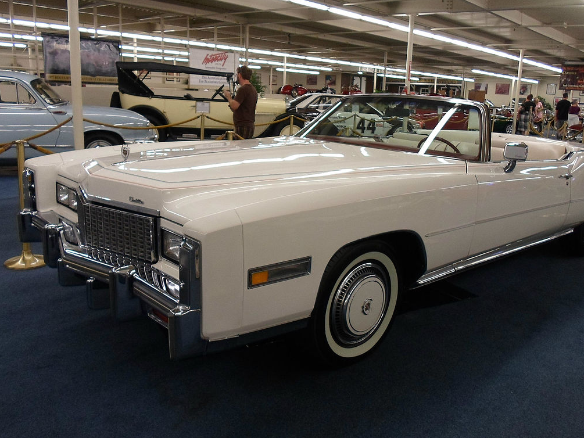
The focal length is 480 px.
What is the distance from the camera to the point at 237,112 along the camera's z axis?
763cm

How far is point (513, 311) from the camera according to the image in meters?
3.34

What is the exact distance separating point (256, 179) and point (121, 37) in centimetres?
1337

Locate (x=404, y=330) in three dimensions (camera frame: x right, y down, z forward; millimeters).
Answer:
(708, 704, 3019)

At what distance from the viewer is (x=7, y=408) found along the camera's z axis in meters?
2.24

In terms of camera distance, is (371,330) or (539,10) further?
(539,10)

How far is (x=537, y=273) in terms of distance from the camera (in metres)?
4.09

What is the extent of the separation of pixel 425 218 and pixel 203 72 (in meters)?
9.60

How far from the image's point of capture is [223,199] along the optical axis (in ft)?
6.49

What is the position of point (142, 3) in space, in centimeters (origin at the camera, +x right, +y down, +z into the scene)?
(-438, -633, 1414)

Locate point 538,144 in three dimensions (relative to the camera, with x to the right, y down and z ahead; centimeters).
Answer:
(243, -73, 462)

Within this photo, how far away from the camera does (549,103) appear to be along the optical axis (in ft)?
130

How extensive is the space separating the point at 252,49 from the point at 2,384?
22850 millimetres

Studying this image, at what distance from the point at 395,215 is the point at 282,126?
30.1 feet

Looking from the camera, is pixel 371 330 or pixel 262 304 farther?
pixel 371 330

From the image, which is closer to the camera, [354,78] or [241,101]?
[241,101]

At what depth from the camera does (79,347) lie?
9.02ft

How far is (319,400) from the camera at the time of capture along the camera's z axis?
91.6 inches

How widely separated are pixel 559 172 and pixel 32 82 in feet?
24.5

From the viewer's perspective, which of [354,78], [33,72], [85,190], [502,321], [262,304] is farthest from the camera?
[354,78]

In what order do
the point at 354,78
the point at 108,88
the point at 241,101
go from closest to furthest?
the point at 241,101, the point at 108,88, the point at 354,78

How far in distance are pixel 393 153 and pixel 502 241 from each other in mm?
973

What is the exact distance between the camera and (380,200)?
2.31 metres
